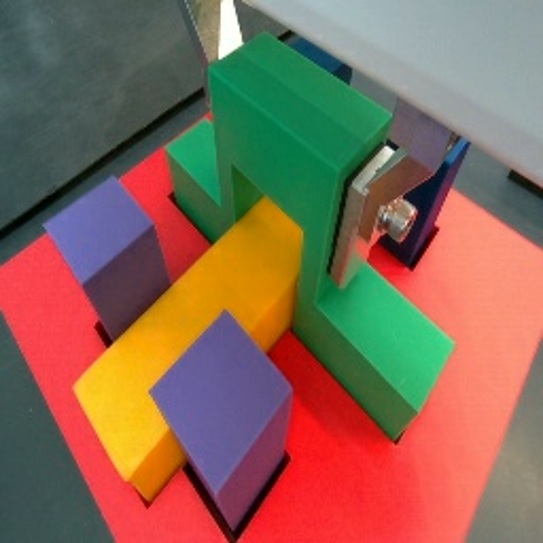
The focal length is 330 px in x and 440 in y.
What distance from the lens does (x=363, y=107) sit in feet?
0.38

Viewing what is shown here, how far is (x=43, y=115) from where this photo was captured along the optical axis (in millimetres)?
273

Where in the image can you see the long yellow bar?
[202,319]

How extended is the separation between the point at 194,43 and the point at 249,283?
7.6 cm

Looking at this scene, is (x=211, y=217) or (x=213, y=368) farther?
(x=211, y=217)

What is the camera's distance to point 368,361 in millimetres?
135

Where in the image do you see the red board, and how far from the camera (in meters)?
(56, 319), 0.168 meters

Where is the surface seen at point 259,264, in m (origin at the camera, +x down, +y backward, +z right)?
(-0.003, -0.148, -0.002)

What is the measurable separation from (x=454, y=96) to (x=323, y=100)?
0.06m

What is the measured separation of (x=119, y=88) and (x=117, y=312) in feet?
0.77

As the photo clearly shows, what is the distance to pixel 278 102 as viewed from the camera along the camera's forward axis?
0.12 m

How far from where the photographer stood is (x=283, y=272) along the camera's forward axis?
0.481 feet

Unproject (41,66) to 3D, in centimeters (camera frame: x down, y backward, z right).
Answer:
(-12.8, -27.1, -18.5)

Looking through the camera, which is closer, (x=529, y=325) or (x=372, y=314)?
(x=372, y=314)

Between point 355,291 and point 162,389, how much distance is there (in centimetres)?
9.0

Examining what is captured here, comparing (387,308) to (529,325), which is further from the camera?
(529,325)

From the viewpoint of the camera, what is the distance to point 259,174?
5.17 inches

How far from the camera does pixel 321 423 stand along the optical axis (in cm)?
14.5

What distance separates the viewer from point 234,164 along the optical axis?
0.458 ft
